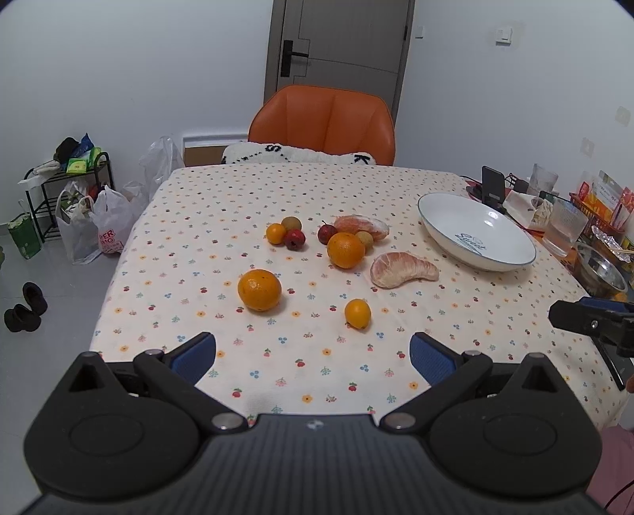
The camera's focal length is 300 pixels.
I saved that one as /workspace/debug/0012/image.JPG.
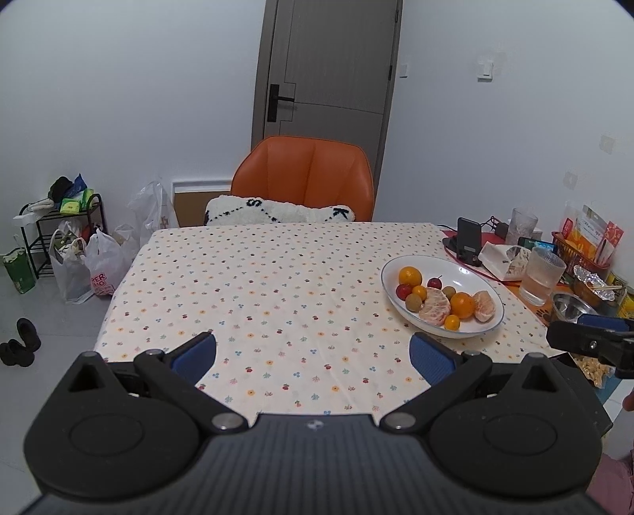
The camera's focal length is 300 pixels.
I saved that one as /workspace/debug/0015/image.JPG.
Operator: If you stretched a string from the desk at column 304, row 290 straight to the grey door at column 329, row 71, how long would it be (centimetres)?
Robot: approximately 162.9cm
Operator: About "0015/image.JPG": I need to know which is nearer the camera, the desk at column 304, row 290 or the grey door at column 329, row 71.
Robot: the desk
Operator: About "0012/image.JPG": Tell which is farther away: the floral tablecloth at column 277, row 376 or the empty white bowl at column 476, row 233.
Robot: the empty white bowl
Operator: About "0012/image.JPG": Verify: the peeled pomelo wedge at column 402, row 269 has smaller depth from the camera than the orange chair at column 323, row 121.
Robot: yes
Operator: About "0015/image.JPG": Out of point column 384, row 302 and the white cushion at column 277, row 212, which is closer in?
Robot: point column 384, row 302
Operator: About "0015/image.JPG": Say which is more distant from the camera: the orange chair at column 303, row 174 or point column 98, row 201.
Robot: point column 98, row 201
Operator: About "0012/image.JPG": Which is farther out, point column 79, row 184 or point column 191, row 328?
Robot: point column 79, row 184
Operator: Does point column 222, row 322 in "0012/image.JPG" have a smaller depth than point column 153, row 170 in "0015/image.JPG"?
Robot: yes
